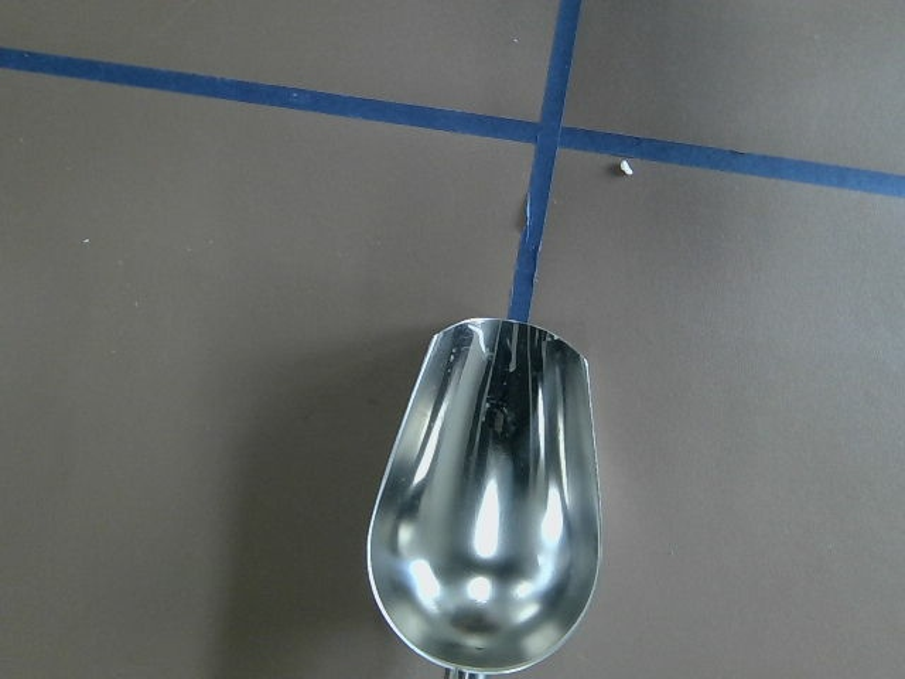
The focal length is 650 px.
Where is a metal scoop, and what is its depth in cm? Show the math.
Location: (485, 534)
Opposite edges: (378, 497), (598, 497)
Apparent size = 598 − 378 = 220 px
Real size ≈ 9.8 cm
Distance = focal length × real size / apparent size = 650 × 9.8 / 220 = 29.0 cm
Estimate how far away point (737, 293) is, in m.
0.305
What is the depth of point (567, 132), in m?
0.308
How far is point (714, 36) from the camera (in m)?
0.304
